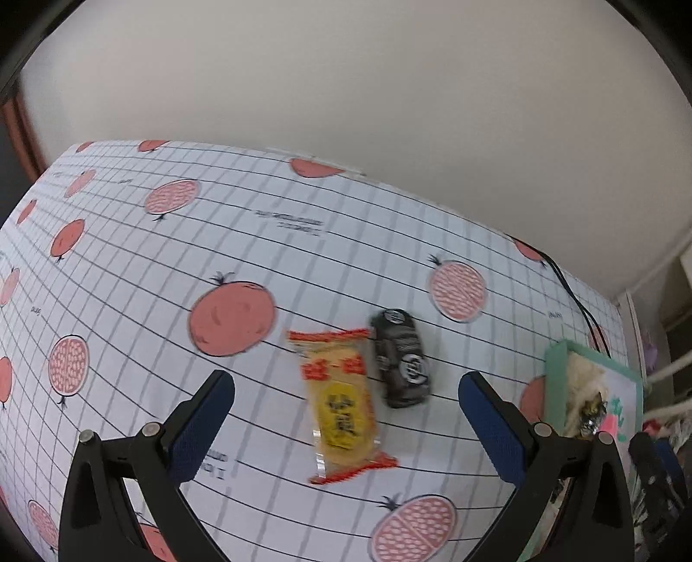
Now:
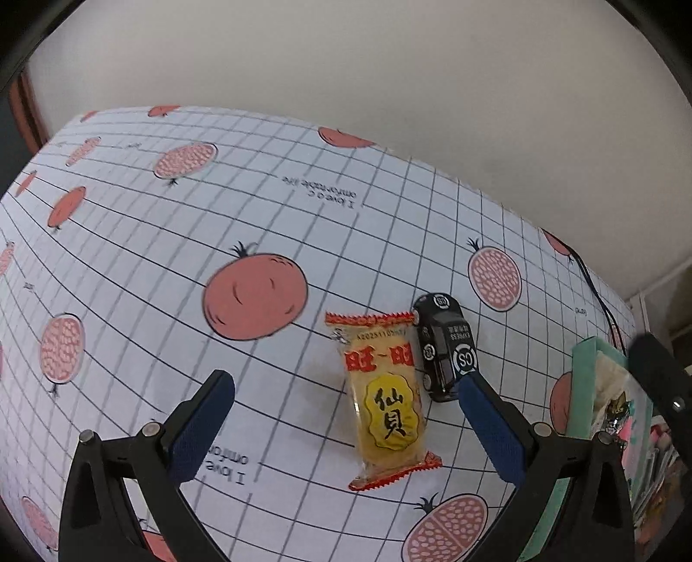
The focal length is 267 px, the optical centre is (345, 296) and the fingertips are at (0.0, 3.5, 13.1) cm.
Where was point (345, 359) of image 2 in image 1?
[304, 370]
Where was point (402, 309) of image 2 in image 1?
[358, 326]
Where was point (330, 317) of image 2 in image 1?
[292, 335]
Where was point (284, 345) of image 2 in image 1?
[255, 359]
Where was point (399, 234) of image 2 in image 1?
[361, 257]
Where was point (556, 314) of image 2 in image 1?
[526, 321]
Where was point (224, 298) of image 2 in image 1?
[206, 320]
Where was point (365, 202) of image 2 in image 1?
[330, 229]
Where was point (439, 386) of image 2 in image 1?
[391, 393]
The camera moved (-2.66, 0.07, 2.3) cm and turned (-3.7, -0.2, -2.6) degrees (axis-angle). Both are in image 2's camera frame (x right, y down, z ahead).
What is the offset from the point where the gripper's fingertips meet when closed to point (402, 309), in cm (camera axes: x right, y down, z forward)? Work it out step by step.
Same point in image 1: (358, 326)
Lens distortion: small
Without the rotation = (358, 326) rotated by (3.7, 0.2, 2.6) degrees = (358, 309)
Parallax in x = 358 - 402 = -44 px
Pixels from centre = 358 - 345 = 13 px
Depth = (focal length × move right - pixels from centre × move ahead) / parallax = (267 × (-2.66) - 13 × 2.3) / (-44) = (-710.22 - 29.9) / (-44) = -740.12 / (-44) = 16.8 cm
Right of the camera = (x - centre x) × depth / focal length = (402 - 345) × 16.8 / 267 = 3.6 cm
Down from the camera = (y - centre y) × depth / focal length = (309 - 296) × 16.8 / 267 = 0.8 cm
From the fingertips = (right, down, depth) - fingertips = (3.6, 0.8, 16.8) - (0.0, 3.5, 13.1) = (3.6, -2.7, 3.7) cm
Between the fingers? no
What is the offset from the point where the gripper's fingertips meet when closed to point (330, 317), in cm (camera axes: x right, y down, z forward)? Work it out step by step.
Same point in image 1: (292, 335)
Lens distortion: small
Without the rotation = (292, 335) rotated by (3.7, 0.2, 2.6) degrees = (292, 315)
Parallax in x = 292 - 330 = -38 px
Pixels from centre = 292 - 345 = -53 px
Depth = (focal length × move right - pixels from centre × move ahead) / parallax = (267 × (-2.66) - (-53) × 2.3) / (-38) = (-710.22 - (-121.9)) / (-38) = -588.32 / (-38) = 15.5 cm
Right of the camera = (x - centre x) × depth / focal length = (330 - 345) × 15.5 / 267 = -0.9 cm
Down from the camera = (y - centre y) × depth / focal length = (317 - 296) × 15.5 / 267 = 1.2 cm
From the fingertips = (right, down, depth) - fingertips = (-0.9, 1.2, 15.5) - (0.0, 3.5, 13.1) = (-0.9, -2.3, 2.4) cm
Between the fingers? no
